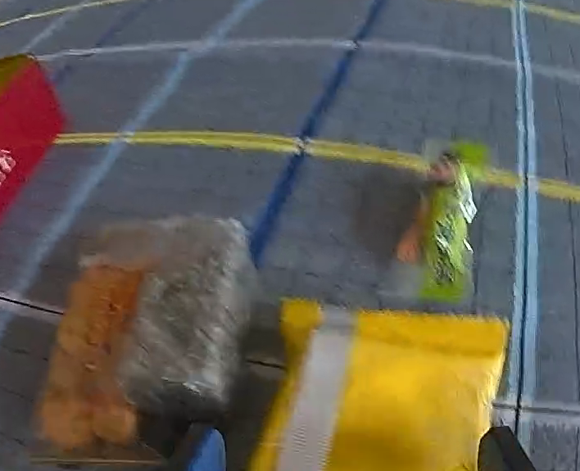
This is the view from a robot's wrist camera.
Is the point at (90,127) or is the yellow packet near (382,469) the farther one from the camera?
point at (90,127)
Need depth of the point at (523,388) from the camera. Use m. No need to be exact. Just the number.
0.14
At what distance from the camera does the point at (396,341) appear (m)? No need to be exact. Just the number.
0.14
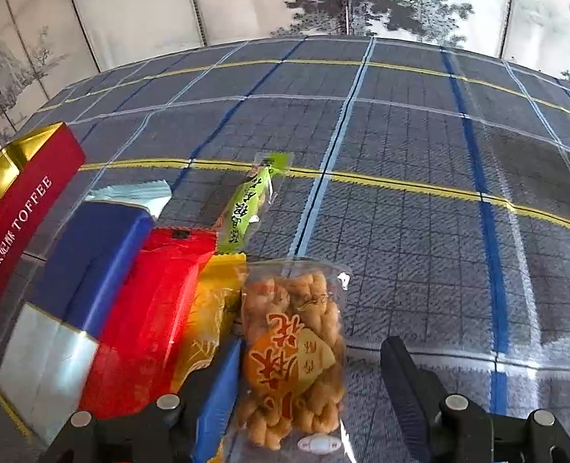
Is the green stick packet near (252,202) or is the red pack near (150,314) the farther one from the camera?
green stick packet
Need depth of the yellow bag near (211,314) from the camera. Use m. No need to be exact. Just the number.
0.13
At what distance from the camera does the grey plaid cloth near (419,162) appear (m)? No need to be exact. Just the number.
0.19
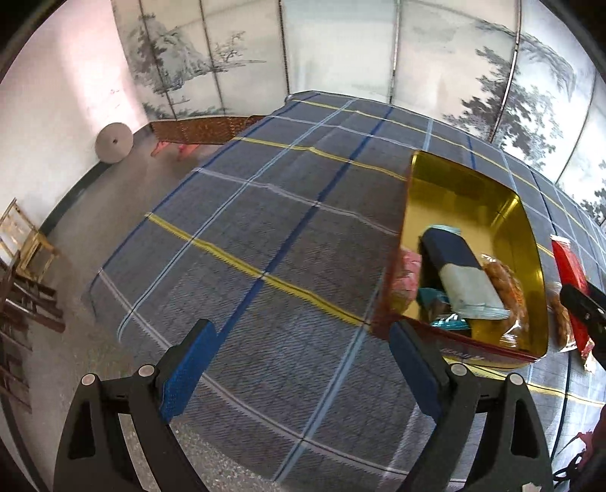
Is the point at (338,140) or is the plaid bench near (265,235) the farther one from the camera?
point at (338,140)
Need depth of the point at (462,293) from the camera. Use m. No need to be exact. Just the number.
0.15
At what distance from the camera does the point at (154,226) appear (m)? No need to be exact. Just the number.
0.26
